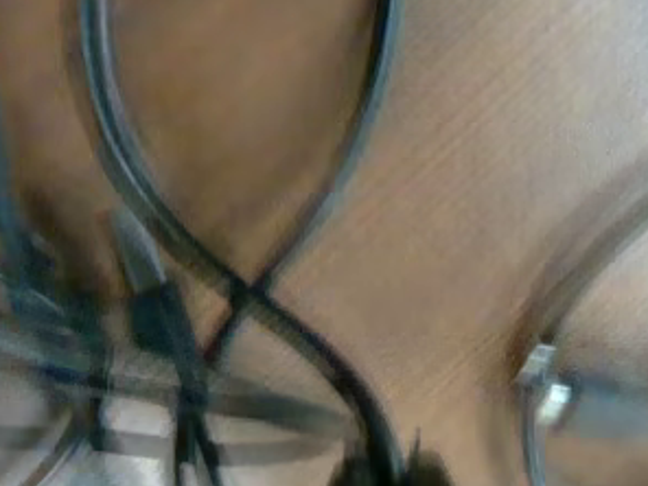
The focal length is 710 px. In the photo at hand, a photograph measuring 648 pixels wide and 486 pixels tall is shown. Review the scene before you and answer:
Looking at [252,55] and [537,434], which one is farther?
[537,434]

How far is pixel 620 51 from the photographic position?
0.12 metres

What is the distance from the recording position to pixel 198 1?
0.11 meters

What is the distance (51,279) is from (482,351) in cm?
8.0

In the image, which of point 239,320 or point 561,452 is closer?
point 239,320

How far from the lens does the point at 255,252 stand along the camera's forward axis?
124mm

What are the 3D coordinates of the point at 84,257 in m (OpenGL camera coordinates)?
(-0.038, -0.002, -0.119)

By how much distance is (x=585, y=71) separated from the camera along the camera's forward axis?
122mm

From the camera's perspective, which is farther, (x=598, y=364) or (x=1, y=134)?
(x=598, y=364)

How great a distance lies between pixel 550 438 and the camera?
155mm

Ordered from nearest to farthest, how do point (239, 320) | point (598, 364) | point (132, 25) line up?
point (132, 25) < point (239, 320) < point (598, 364)

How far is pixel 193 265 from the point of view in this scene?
0.404ft

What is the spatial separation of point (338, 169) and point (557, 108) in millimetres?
41

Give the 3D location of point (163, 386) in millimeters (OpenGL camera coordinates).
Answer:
(-28, -25, -131)

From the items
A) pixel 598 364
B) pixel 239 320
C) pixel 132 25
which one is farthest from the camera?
pixel 598 364

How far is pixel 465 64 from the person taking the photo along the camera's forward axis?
0.12 metres

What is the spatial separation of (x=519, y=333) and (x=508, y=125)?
1.73 inches

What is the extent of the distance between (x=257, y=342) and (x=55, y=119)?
0.05 m

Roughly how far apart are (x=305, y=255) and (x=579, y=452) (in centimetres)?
8.3

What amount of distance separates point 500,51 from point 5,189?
0.08m

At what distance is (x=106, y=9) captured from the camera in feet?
0.34

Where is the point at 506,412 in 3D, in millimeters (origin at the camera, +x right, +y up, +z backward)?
(39, -36, -149)

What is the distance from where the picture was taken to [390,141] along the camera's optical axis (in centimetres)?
12.0
